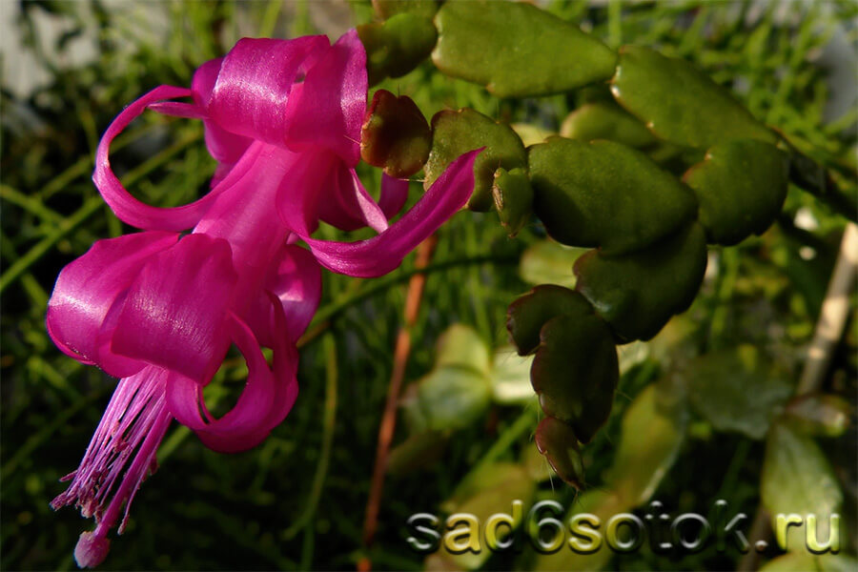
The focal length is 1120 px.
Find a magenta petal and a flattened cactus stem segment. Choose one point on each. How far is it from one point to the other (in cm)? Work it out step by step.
Magenta petal: pixel (404, 228), depth ~ 11.7 cm
Flattened cactus stem segment: pixel (682, 101), depth ~ 15.7 cm
Difference in the image plane ~ 4.3 cm
Depth difference = 15.7 - 11.7 = 4.0 cm
Distance = sqrt(difference in the image plane**2 + depth difference**2) = sqrt(4.3**2 + 4.0**2) = 5.9 cm
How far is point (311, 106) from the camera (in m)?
0.124
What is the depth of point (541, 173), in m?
0.131
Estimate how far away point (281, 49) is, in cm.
12.5
